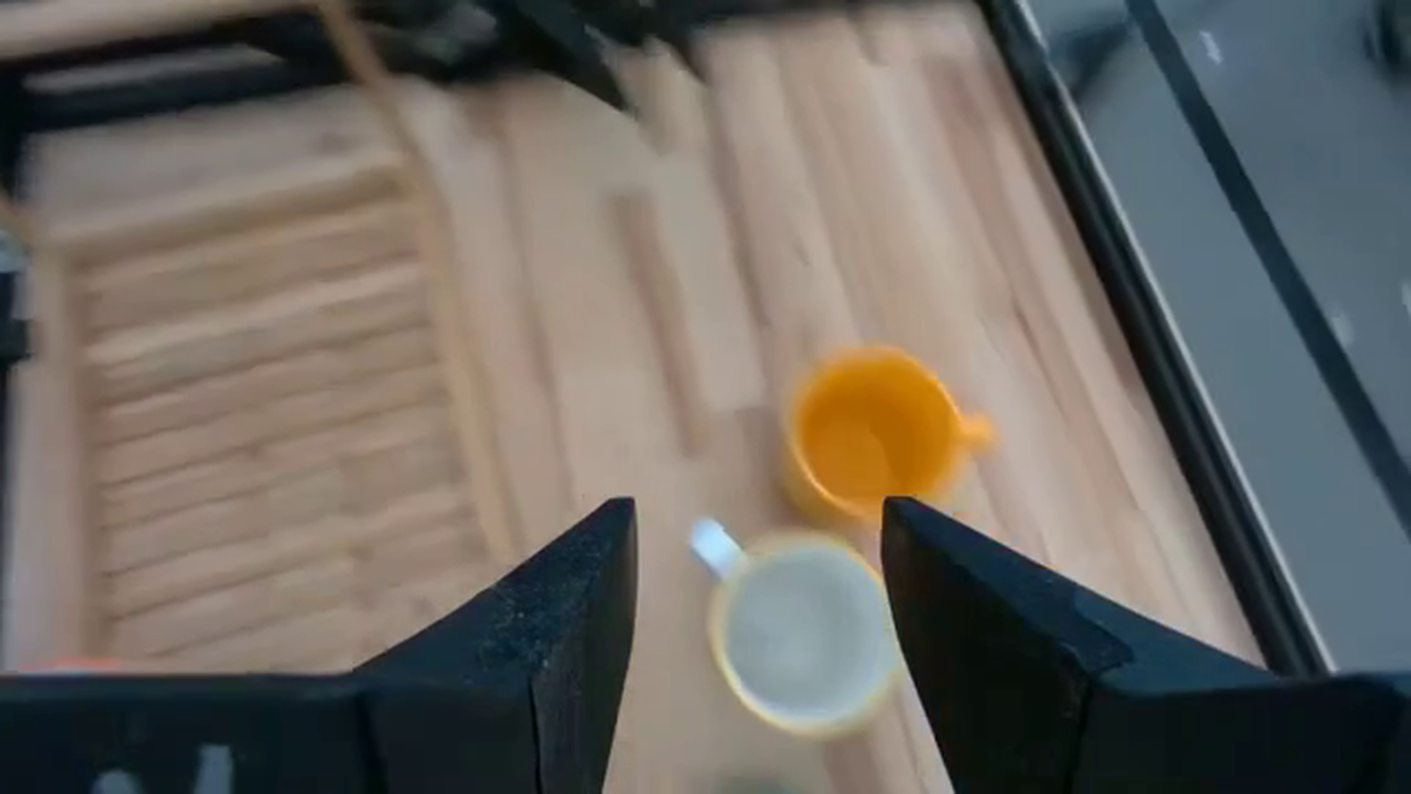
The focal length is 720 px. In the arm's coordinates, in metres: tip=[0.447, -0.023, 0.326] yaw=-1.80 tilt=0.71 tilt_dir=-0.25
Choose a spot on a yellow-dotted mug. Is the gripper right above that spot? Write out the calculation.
Yellow-dotted mug: at (805, 651)
Where the gripper would land: (708, 628)
Gap right in the picture ≈ 0.043 m
Gap up in the picture ≈ -0.015 m
Picture right, in the arm's axes = (cos(yaw), sin(yaw)) = (cos(-1.80), sin(-1.80)) = (-0.227, -0.974)
Picture up, in the arm's axes = (-sin(yaw), cos(yaw)) = (0.974, -0.227)
Move = gap right × picture right + gap up × picture up = 0.043 × (-0.227, -0.974) + (-0.015) × (0.974, -0.227) = (-0.024, -0.038) m
New position = tip + move = (0.447, -0.023) + (-0.024, -0.038) = (0.423, -0.061) m
Distance to move = √((-0.024)² + (-0.038)²) = 0.045 m
Lined up (within 0.02 m)? 0.045 ≥ 0.02, so no
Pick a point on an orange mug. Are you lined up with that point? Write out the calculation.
Orange mug: at (885, 437)
Where the gripper would land: (708, 628)
Gap right in the picture ≈ 0.108 m
Gap up in the picture ≈ 0.112 m
Picture right, in the arm's axes = (cos(yaw), sin(yaw)) = (cos(-1.80), sin(-1.80)) = (-0.227, -0.974)
Picture up, in the arm's axes = (-sin(yaw), cos(yaw)) = (0.974, -0.227)
Move = gap right × picture right + gap up × picture up = 0.108 × (-0.227, -0.974) + 0.112 × (0.974, -0.227) = (0.085, -0.131) m
New position = tip + move = (0.447, -0.023) + (0.085, -0.131) = (0.532, -0.154) m
Distance to move = √(0.085² + (-0.131)²) = 0.156 m
Lined up (within 0.02 m)? 0.156 ≥ 0.02, so no
